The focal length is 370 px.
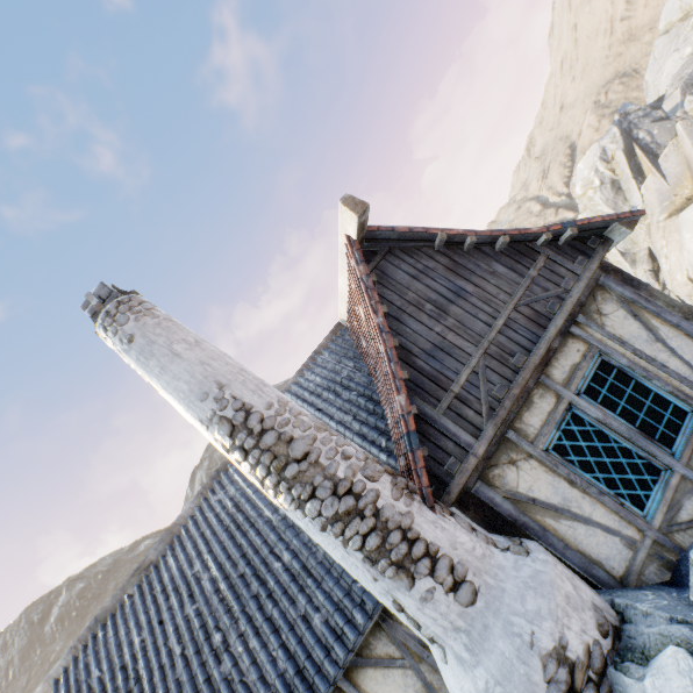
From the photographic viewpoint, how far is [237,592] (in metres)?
5.15

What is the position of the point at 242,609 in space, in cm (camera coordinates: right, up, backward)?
(-140, -354, -491)

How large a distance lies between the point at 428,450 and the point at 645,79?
42.4m

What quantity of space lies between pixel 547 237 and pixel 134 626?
27.3ft

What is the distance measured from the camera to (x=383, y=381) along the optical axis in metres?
5.17

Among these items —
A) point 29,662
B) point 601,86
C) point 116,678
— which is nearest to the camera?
point 116,678

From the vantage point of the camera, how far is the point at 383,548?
354 centimetres

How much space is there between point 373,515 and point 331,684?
194cm

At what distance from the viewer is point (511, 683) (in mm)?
3061

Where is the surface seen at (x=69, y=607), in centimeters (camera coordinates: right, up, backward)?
(-5839, -5495, -7634)

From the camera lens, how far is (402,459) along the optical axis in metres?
4.61

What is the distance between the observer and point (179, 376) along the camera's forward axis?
4.19 m

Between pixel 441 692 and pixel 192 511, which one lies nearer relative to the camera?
pixel 441 692

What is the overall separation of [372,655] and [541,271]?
526cm

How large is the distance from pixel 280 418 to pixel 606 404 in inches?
158

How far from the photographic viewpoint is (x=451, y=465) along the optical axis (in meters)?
4.21

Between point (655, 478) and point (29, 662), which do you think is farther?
point (29, 662)

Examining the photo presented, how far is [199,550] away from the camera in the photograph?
5961 mm

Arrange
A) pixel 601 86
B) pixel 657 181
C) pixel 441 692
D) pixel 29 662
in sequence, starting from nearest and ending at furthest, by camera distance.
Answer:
pixel 441 692
pixel 657 181
pixel 601 86
pixel 29 662

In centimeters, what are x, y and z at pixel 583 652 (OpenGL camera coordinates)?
(198, -257, -311)

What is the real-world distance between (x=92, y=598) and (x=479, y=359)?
105 m

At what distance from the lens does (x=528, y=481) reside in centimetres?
438

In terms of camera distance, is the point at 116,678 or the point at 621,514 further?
the point at 116,678
